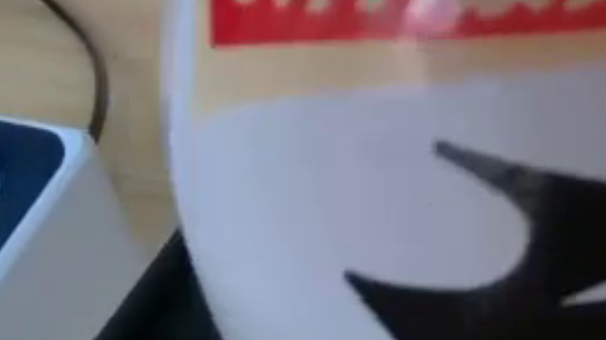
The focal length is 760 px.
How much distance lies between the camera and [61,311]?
0.634 feet

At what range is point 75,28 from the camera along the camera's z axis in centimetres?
38.2

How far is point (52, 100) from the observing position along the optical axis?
338mm

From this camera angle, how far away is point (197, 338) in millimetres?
91

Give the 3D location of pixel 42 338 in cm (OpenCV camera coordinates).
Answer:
(-6.0, 4.0, 18.7)

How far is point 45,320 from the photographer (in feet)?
0.615

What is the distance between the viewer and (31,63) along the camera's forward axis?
36.1cm

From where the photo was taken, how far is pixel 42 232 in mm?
183

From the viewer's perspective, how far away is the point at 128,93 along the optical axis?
341 millimetres

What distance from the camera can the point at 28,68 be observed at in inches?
14.10
